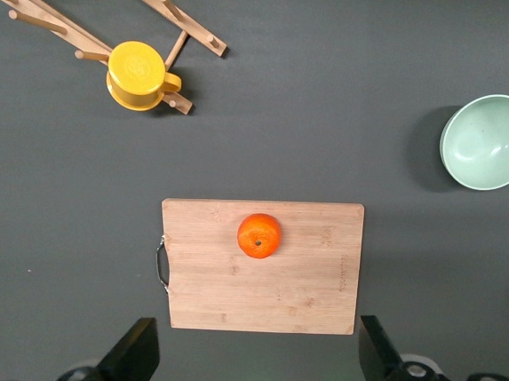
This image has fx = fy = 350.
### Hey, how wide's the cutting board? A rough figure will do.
approx. 0.32 metres

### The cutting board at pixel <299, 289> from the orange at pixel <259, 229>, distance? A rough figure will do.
approx. 0.15 metres

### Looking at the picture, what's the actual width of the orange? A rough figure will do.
approx. 0.07 metres

